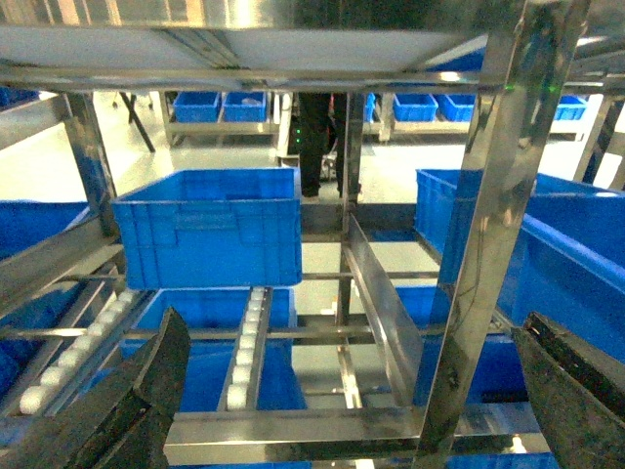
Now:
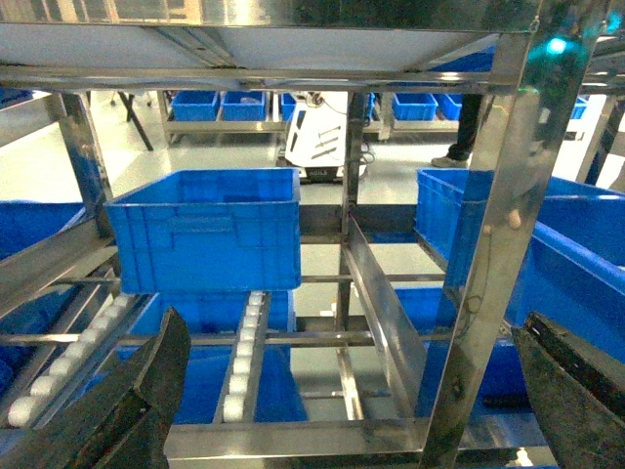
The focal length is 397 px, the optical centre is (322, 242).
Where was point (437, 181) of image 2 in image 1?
[436, 180]
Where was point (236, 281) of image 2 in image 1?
[239, 277]
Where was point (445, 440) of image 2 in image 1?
[442, 427]
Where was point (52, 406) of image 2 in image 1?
[61, 396]
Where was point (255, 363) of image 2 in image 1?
[257, 356]
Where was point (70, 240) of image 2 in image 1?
[75, 238]
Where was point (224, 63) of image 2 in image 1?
[228, 63]
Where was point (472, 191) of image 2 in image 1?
[464, 188]
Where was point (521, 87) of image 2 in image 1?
[509, 86]
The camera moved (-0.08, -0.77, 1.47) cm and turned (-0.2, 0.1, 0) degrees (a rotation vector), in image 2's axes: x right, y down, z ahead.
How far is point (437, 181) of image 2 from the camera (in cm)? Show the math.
In image 1: (436, 180)
Lens distortion: small
Corrected for the turn = (436, 180) rotated by (0.2, -0.1, 0) degrees = (435, 179)
Parallax in x = 435 - 437 = -2 px, too small to triangulate
Depth: about 91.3 cm
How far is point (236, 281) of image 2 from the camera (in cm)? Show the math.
In image 1: (239, 277)
Lens distortion: small
Corrected for the turn = (239, 277) rotated by (0.2, -0.1, 0) degrees = (238, 276)
Parallax in y = 276 - 281 = -5 px, too small to triangulate
Depth: about 69.4 cm
